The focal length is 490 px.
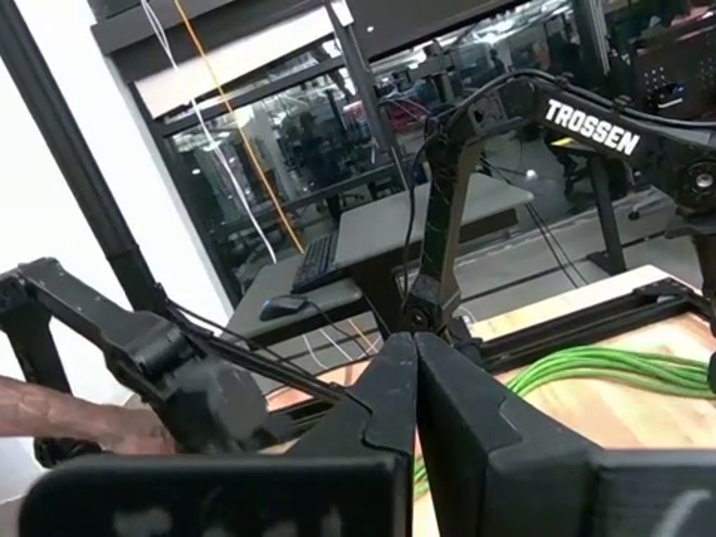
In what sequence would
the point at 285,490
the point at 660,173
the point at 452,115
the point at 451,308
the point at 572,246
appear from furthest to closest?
the point at 572,246
the point at 451,308
the point at 452,115
the point at 660,173
the point at 285,490

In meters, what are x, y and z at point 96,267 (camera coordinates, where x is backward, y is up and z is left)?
(-3.109, 0.004, 1.666)

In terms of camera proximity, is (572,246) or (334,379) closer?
(334,379)

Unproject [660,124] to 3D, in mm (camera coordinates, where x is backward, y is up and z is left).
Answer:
(-462, 142, -298)

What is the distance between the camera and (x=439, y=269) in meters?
0.640

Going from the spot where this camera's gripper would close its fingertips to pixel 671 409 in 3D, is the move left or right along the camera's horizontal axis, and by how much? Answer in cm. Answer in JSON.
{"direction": "right", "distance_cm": 33.2}

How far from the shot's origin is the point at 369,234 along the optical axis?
122.0cm

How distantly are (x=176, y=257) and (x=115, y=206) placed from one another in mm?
3050

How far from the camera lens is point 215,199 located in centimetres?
370.5

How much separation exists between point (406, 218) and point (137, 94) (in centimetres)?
302.1

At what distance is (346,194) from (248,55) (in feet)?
3.893

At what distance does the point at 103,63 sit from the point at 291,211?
5.266 ft

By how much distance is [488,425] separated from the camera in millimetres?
63

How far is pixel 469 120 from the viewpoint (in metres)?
0.524

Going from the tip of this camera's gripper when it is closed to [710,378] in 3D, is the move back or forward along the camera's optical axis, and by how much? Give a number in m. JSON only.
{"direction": "forward", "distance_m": 0.367}

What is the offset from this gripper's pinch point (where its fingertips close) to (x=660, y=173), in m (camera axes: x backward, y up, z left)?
(-0.350, 0.111, -0.281)

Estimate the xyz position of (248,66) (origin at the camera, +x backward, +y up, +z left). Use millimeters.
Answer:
(-3403, 1419, 768)

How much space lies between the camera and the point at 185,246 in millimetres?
3633

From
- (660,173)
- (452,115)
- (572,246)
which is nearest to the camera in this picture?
(660,173)

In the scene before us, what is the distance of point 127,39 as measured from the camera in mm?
3300

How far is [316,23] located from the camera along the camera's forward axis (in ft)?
10.860

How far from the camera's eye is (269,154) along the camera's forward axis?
365.4cm

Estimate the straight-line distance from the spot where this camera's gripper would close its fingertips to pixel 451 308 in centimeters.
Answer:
58.1

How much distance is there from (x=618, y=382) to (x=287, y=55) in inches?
132.96

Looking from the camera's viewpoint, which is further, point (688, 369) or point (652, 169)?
point (688, 369)

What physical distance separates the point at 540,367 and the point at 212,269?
11.450 feet

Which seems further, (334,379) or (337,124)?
(337,124)
